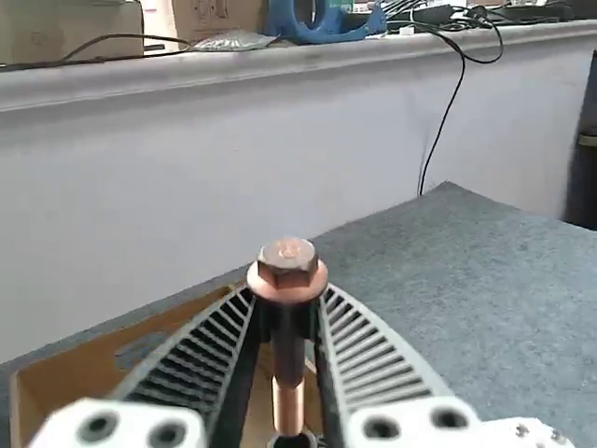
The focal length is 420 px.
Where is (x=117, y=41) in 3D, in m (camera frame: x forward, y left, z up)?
(0.389, 0.166, 0.167)

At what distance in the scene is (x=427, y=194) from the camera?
0.769 m

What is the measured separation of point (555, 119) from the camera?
0.910 meters

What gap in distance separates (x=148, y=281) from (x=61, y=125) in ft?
0.649

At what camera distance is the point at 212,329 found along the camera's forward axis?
0.107 meters

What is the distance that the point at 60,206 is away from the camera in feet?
1.405

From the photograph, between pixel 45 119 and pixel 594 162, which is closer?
pixel 45 119

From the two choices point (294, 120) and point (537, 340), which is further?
point (294, 120)

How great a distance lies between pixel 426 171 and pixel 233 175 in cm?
36.1

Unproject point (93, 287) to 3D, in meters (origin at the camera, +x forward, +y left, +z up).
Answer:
(0.472, 0.228, -0.072)

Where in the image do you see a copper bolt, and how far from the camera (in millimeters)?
(287, 264), 112 millimeters

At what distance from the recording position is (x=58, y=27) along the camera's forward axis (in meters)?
0.356

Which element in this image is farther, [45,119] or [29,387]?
[45,119]

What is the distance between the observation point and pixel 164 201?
48.8cm

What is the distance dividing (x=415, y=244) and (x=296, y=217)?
17.9 cm

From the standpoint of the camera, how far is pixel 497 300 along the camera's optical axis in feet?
1.566

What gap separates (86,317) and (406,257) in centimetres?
40.7

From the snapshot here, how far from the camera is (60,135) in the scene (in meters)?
0.410
